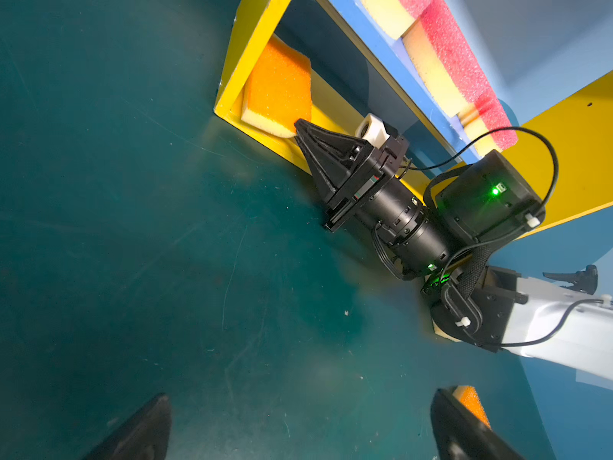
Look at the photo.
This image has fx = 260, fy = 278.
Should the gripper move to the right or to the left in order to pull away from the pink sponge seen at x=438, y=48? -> left
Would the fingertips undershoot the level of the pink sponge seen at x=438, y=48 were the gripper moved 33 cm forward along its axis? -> nope
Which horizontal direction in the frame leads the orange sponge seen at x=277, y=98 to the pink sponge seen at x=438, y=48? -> right
